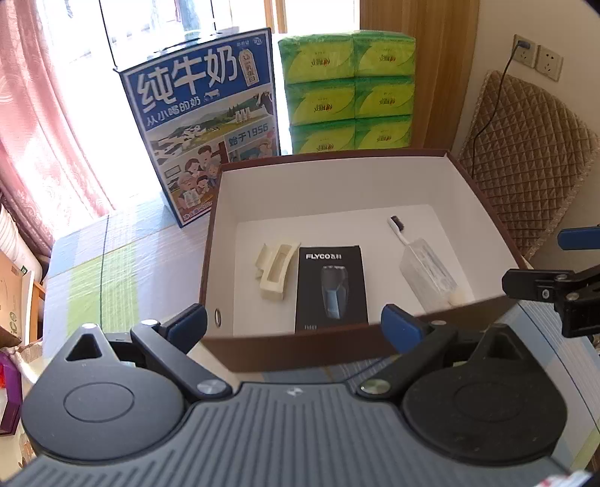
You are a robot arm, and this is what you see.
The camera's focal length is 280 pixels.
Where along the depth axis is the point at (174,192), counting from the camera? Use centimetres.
40.5 centimetres.
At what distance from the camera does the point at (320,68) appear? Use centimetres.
41.7 centimetres.
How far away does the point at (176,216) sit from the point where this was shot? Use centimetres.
43.3 centimetres.
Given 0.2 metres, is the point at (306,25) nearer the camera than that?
No.
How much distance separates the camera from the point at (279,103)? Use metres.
0.468 metres.
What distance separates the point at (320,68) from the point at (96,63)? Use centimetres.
122.0 centimetres.
